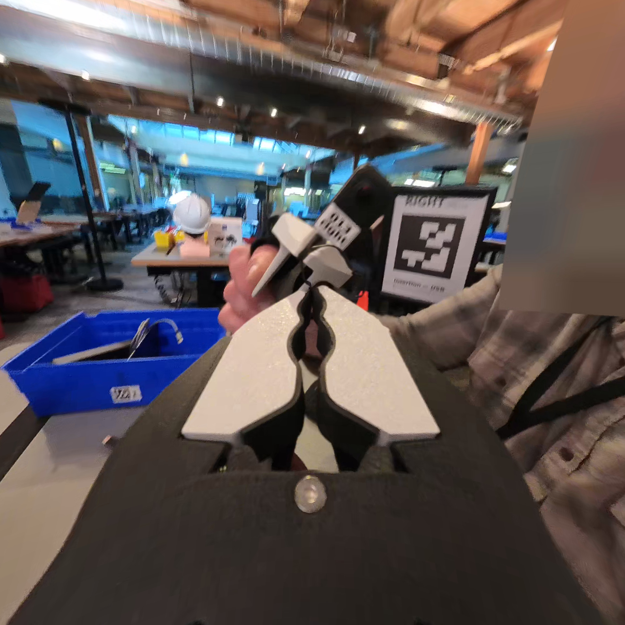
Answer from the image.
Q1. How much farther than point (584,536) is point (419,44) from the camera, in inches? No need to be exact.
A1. Around 138 inches.

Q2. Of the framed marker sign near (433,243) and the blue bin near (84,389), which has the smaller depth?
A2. The blue bin.

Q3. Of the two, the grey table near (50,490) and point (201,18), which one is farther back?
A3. Point (201,18).

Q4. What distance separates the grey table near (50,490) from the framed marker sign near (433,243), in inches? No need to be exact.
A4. Around 32 inches.

